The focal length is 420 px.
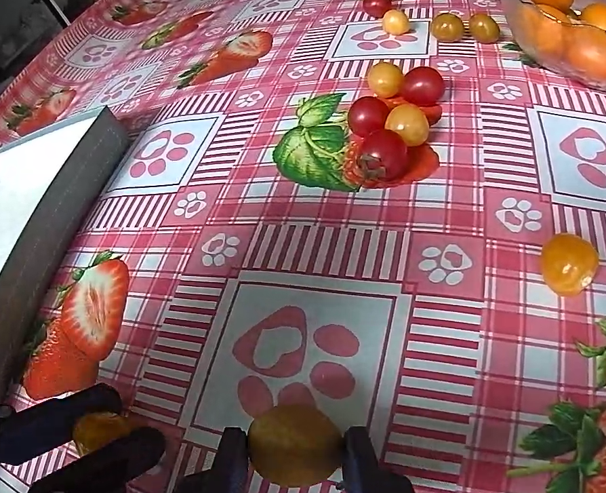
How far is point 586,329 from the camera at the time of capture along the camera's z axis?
0.12 meters

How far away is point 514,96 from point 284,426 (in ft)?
0.67

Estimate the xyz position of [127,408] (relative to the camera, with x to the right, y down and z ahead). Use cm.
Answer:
(-7.3, 6.4, 15.1)

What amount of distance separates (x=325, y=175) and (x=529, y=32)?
0.503 ft

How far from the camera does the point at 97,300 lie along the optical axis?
194mm

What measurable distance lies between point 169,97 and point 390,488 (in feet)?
1.03

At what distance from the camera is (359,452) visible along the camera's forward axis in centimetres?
9.7

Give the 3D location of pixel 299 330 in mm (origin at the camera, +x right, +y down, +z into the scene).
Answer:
(-1, 31, 150)

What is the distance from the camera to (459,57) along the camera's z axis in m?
0.24

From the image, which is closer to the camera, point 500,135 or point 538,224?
point 538,224

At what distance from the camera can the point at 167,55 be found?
38.0 cm

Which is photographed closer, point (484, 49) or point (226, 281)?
point (226, 281)

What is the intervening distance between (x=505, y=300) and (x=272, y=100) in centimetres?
18.6

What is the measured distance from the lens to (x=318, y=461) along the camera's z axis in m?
0.10

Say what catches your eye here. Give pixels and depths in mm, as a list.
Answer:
- lone orange tomato (568,265): 119 mm
- duller yellow-brown round fruit (295,445): 102 mm

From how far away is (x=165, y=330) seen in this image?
169 millimetres

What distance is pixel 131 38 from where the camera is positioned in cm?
48.7
